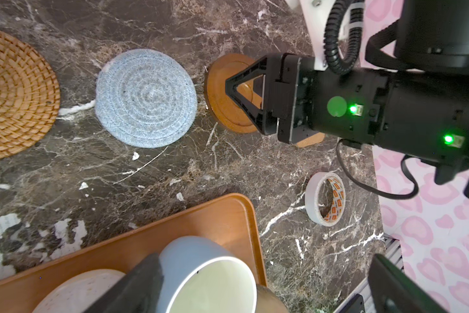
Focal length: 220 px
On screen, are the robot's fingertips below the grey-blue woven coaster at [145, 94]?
yes
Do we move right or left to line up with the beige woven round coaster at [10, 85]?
left
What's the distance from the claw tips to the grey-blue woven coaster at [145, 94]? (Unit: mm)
228
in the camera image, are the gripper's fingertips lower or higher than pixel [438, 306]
higher
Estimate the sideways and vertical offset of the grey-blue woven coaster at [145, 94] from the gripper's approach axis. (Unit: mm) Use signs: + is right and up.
[-131, 22]
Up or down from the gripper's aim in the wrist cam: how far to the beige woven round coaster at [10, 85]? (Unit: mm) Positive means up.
45
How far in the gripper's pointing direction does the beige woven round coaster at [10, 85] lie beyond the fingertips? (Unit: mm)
130
